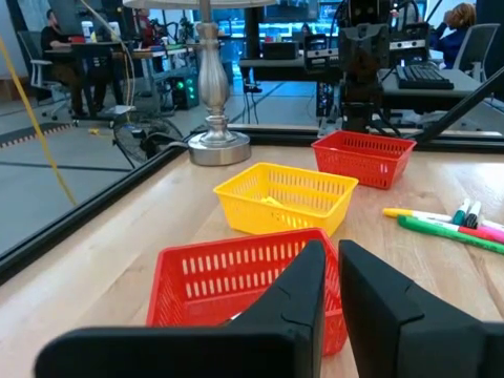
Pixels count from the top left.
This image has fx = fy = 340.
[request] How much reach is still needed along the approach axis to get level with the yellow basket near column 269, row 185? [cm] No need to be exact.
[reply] 39 centimetres
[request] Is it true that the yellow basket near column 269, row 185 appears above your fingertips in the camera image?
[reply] yes
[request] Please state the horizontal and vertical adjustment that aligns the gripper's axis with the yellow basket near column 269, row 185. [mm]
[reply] 49 millimetres to the left; 108 millimetres down
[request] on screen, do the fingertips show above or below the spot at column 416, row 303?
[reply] above
